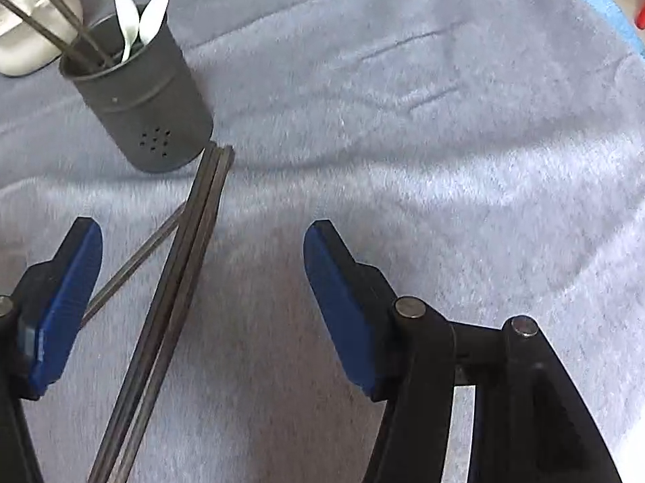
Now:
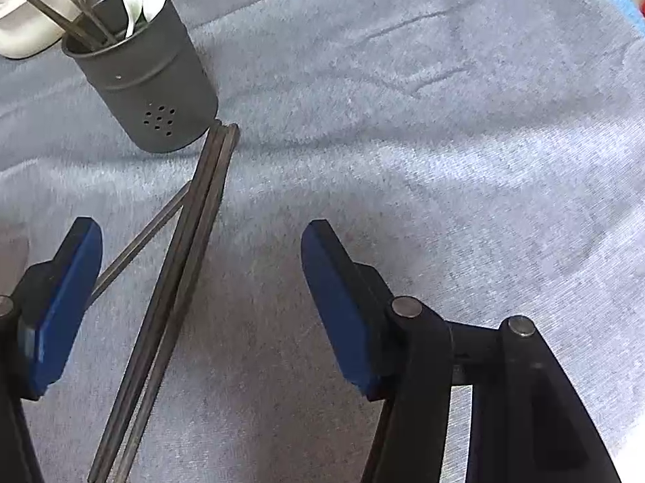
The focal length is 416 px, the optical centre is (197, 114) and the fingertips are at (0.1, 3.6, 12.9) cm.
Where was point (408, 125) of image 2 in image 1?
[400, 146]
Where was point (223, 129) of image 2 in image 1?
[217, 151]
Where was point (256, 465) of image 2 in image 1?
[251, 479]
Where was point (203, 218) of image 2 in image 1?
[198, 236]
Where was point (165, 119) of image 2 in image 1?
[160, 140]
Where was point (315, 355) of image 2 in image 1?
[306, 372]
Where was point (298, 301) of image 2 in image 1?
[291, 320]
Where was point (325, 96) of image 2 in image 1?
[319, 117]
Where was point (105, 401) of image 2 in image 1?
[101, 415]
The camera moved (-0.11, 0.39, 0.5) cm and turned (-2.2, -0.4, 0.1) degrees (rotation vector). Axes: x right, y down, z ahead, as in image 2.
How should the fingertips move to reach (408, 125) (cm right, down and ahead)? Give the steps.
Match in image 1: (400, 146)
Lens distortion: too large to triangulate
Depth by eye ≈ 24.3 cm
Right of the camera ≈ 13.6 cm
Down from the camera ≈ 0.7 cm
Offset = (right, down, depth) - fingertips = (13.6, 0.7, 24.3) - (0.1, 3.6, 12.9) = (13.5, -2.9, 11.4) cm
If I closed now, would that point be between the fingertips? no
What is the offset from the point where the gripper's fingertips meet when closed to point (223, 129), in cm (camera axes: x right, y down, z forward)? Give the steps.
Match in image 1: (217, 151)
Lens distortion: small
With the camera's turn undone = (217, 151) rotated by (2.2, 0.4, -0.1) degrees = (220, 135)
Disparity in y = 135 - 129 = 6 px, too small to triangulate
Depth by eye ≈ 28.9 cm
Right of the camera = (x - centre x) × depth / focal length = (223 - 197) × 28.9 / 416 = 1.8 cm
Down from the camera = (y - centre y) × depth / focal length = (129 - 114) × 28.9 / 416 = 1.0 cm
Offset = (right, down, depth) - fingertips = (1.8, 1.0, 28.9) - (0.1, 3.6, 12.9) = (1.7, -2.6, 16.0) cm
If I closed now, would that point be between the fingertips? no
